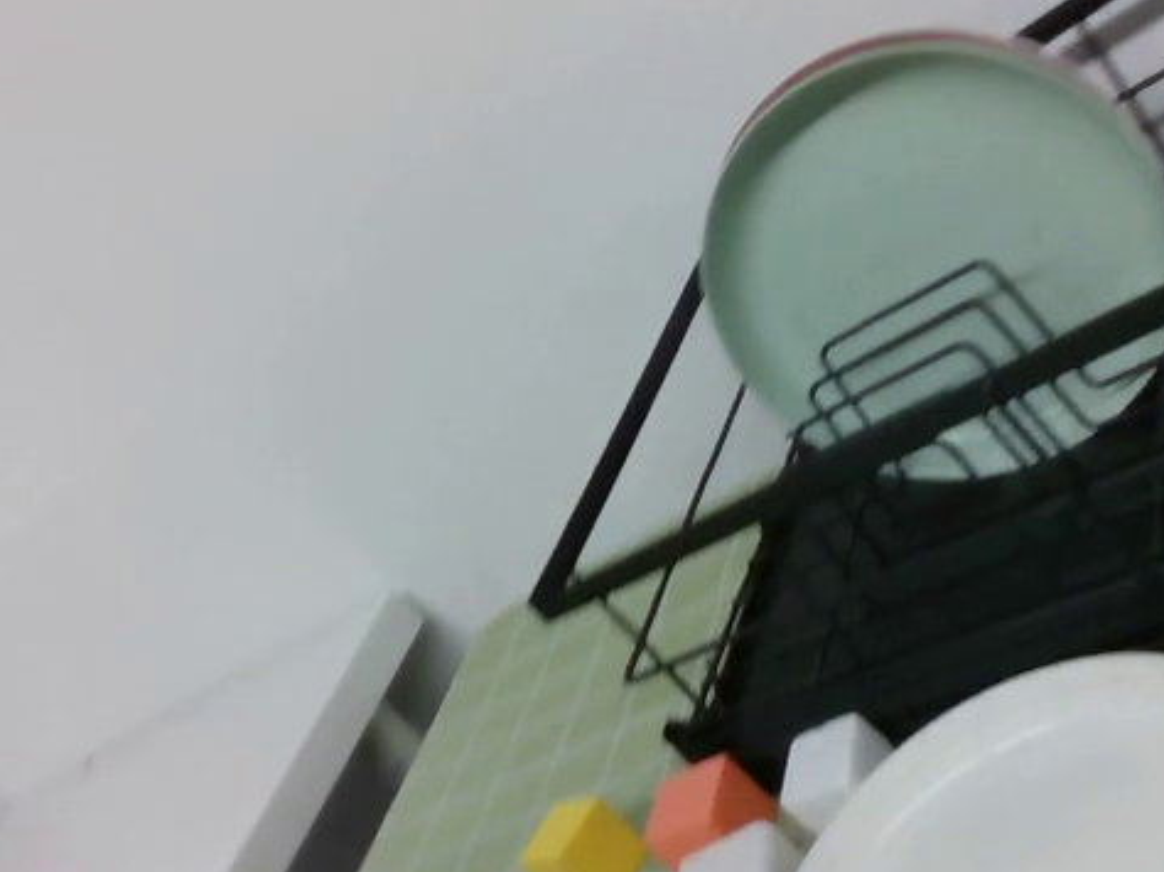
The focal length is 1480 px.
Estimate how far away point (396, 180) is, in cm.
81.1
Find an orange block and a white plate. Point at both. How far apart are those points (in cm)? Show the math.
Orange block: pixel (710, 799), depth ≈ 56.7 cm
White plate: pixel (1135, 772), depth ≈ 45.3 cm
Offset across the image ≈ 12.0 cm
Depth offset = 56.7 - 45.3 = 11.4 cm
Total distance = sqrt(offset across the image^2 + depth offset^2) = sqrt(12.0^2 + 11.4^2) = 16.6 cm
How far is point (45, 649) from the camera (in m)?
1.252
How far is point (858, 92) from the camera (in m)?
0.552
